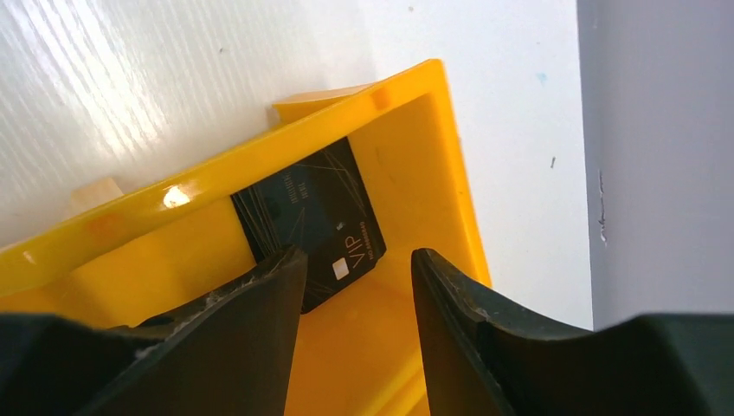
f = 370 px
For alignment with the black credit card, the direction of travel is left.
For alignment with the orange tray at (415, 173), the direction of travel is right.
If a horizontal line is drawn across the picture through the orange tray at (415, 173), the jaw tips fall below it.
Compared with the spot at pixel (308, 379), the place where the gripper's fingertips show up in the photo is higher.
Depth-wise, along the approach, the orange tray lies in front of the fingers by 4.1cm.
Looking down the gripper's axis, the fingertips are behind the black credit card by 4.0cm.
